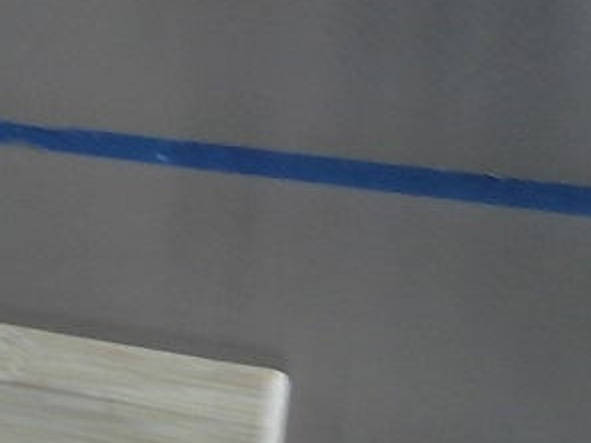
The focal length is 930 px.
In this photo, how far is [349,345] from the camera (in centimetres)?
31.9

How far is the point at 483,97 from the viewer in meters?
0.324

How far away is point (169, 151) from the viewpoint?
1.111 ft

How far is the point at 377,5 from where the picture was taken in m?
0.334

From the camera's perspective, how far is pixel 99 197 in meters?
0.340

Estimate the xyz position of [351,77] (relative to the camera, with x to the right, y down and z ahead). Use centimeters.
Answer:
(2.0, -5.1, 33.2)

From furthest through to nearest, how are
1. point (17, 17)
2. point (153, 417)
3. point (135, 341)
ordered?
point (17, 17), point (135, 341), point (153, 417)

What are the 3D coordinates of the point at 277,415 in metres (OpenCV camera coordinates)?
(-0.006, 0.065, 0.310)

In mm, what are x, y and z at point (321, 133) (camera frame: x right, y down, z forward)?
(9, -31, 331)

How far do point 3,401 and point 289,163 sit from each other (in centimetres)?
13.1

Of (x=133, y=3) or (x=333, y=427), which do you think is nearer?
(x=333, y=427)

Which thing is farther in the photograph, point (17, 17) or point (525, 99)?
point (17, 17)

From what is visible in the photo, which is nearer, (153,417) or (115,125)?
(153,417)

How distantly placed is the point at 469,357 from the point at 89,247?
141 mm

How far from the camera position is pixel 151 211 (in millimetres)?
336

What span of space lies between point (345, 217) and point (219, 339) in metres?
0.062

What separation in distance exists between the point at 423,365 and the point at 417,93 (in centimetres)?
9.4

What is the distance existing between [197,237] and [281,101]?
58 mm

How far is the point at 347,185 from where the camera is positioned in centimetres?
32.7

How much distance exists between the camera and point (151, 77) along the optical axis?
34.4 centimetres

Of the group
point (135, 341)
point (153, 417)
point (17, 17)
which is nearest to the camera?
point (153, 417)

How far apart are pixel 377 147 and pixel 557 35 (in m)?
0.072

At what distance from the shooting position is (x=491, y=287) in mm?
315
